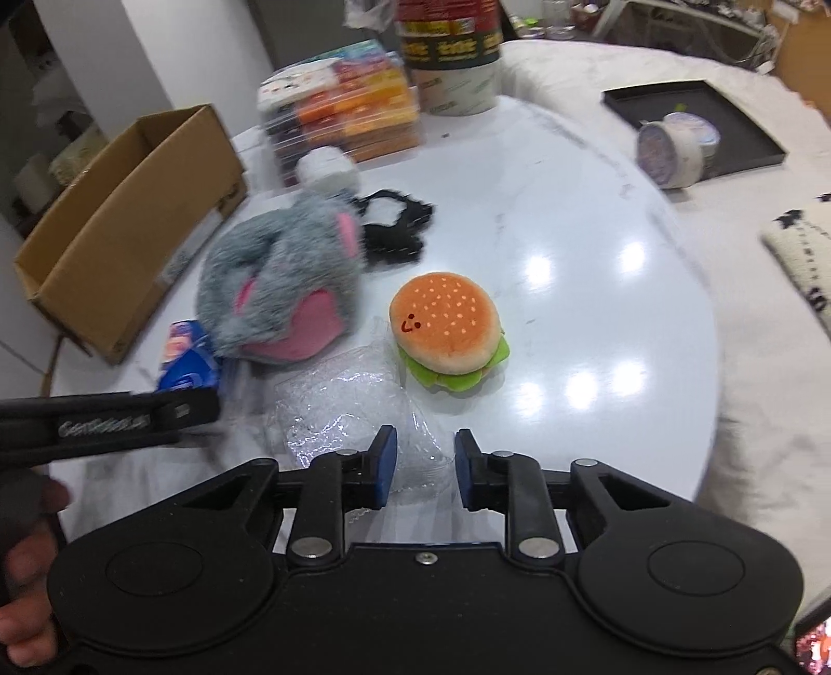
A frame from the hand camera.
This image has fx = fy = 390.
Q: Given the tape roll, is the burger plush left or right of it in the image?
A: Left.
Q: With the gripper camera view in mind, would the burger plush be wider than 94 millimetres? (yes/no)
A: No.
Q: With the burger plush as the destination, does the tape roll travel closer to the camera or farther from the camera?
A: Closer.
Q: quick one: in the image, would the burger plush go down or up to get to the tape roll?
A: Up.
